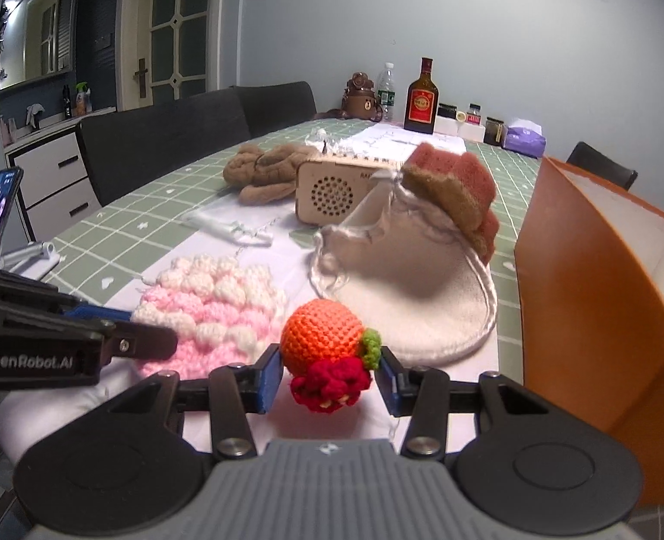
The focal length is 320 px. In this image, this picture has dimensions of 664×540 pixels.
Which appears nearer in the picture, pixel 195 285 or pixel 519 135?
pixel 195 285

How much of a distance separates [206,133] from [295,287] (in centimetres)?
49.4

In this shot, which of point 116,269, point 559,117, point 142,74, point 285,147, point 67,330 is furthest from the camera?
point 142,74

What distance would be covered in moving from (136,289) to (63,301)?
9.5 cm

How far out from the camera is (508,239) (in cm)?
35.2

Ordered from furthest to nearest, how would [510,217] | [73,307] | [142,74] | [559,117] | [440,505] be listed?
[142,74], [559,117], [510,217], [73,307], [440,505]

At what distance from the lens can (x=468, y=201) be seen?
206 millimetres

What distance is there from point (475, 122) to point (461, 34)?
338 mm

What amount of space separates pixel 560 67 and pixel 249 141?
1088 mm

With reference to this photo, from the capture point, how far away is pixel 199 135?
56.1 centimetres

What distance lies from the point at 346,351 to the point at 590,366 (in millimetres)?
115

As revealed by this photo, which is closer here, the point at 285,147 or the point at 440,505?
the point at 440,505

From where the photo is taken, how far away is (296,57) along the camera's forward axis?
1.068 m

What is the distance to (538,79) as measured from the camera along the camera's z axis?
0.818m

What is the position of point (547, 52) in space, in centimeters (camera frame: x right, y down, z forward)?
(75.6, -76.8, 74.7)

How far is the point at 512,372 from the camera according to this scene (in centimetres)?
18.9

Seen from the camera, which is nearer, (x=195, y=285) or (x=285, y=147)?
(x=195, y=285)

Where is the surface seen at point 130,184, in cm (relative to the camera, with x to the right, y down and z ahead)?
(-31.7, -13.7, 42.7)

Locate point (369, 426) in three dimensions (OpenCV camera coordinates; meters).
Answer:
(0.020, 0.082, 0.156)

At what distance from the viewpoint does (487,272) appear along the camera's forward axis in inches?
9.43

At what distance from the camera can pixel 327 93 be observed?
1.116m

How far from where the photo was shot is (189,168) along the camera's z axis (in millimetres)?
503

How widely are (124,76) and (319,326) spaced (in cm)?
205.0
